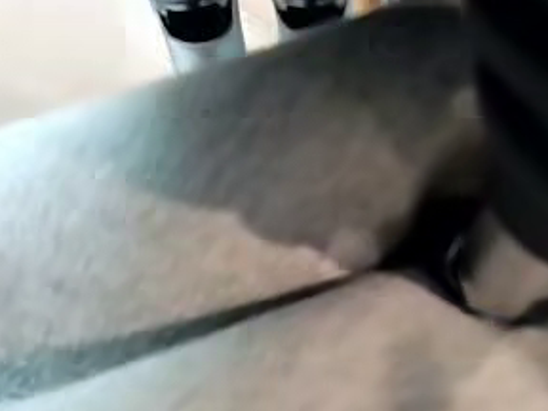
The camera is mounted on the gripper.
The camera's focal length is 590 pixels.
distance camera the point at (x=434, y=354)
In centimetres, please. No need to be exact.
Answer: roughly 9 cm
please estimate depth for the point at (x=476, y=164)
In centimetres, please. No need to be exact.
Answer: roughly 9 cm
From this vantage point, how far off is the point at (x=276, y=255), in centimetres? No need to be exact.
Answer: roughly 9 cm
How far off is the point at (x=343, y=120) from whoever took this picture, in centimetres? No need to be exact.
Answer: roughly 9 cm
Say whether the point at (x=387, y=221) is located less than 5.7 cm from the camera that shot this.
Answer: no
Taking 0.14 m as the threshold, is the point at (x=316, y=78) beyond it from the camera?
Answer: no
